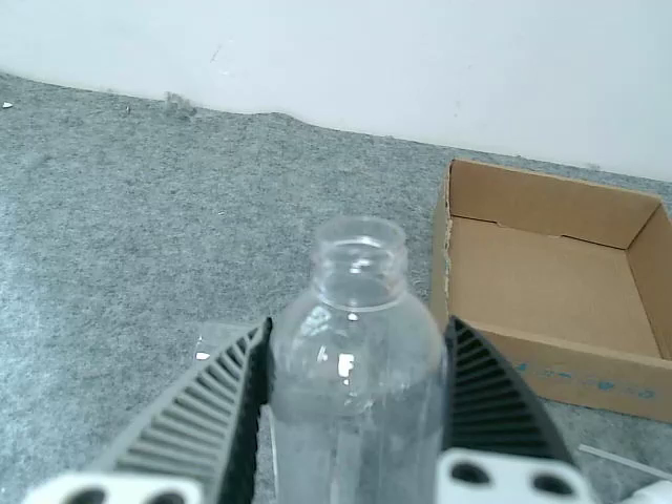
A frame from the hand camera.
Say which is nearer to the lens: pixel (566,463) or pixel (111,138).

Pixel (566,463).

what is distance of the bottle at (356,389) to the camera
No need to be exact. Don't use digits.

Four inches.

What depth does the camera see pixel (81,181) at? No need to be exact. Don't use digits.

Sixteen inches.

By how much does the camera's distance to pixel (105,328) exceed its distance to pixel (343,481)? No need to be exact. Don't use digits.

Seven inches.

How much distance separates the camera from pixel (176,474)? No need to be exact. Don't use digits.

Three inches.

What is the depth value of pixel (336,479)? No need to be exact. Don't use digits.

Four inches.

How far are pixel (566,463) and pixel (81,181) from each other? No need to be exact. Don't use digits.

Sixteen inches.

